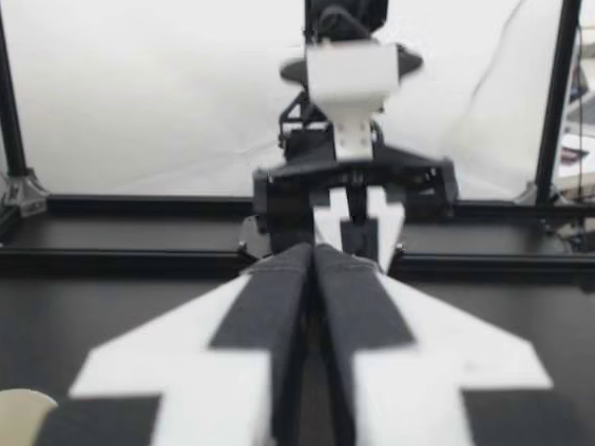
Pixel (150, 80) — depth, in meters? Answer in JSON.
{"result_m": 0.94}
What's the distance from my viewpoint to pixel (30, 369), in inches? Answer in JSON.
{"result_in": 24}
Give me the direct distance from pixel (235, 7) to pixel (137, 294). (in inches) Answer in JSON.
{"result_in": 17}
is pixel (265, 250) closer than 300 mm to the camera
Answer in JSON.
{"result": false}
